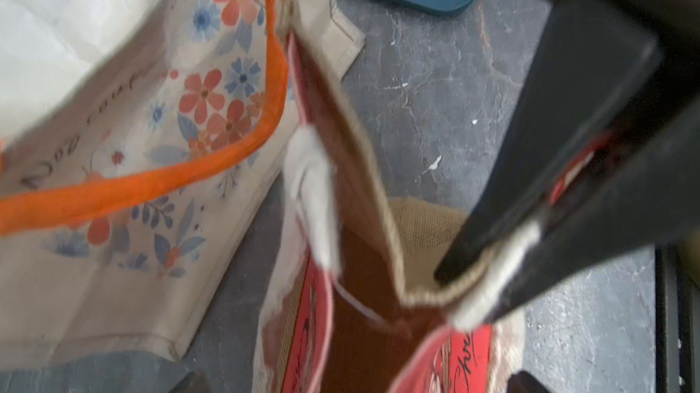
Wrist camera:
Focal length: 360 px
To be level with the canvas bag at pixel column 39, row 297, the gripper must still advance 8.7 cm.
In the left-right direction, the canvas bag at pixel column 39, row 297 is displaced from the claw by 17.7 cm left.
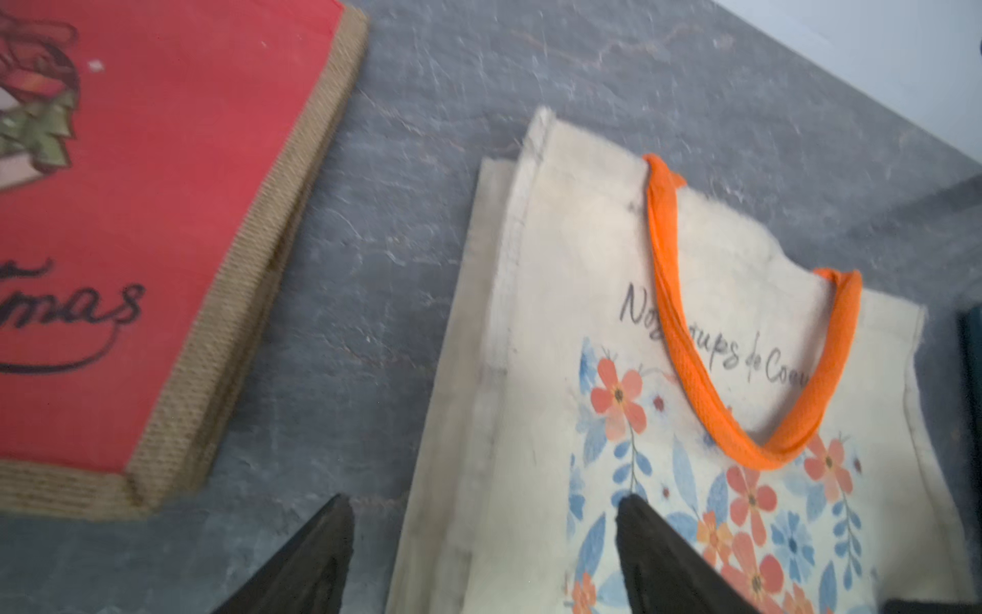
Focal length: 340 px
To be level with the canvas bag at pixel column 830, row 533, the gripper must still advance 6.9 cm.
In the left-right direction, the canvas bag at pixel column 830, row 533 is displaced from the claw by 21.3 cm right.
